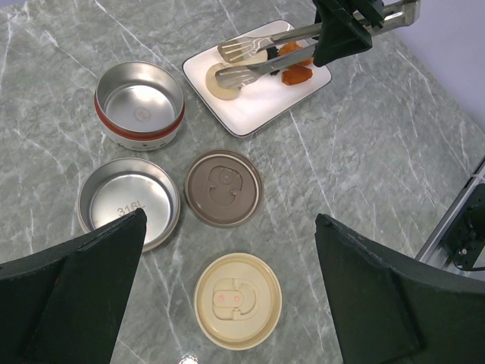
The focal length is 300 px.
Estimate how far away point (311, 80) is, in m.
0.54
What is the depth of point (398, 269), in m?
0.08
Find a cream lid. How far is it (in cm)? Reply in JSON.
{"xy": [237, 301], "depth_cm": 39.0}
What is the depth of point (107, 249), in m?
0.11
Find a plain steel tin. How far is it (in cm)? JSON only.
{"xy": [129, 201], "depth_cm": 38.5}
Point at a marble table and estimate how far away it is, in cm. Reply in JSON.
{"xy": [364, 152], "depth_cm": 54.9}
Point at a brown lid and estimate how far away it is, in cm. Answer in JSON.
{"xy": [223, 187], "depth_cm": 43.6}
